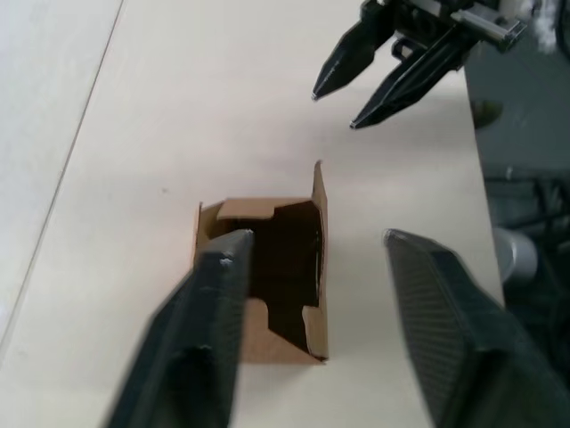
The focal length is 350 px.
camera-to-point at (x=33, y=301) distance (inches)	9.8
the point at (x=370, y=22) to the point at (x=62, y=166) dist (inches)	10.3
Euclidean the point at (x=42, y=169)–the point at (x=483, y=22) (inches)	13.0
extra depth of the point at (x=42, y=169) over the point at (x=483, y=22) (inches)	3.9
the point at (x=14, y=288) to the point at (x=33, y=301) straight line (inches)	0.7
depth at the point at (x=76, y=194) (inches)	11.1
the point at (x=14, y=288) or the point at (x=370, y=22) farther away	point at (x=14, y=288)
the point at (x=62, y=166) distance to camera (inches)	11.4
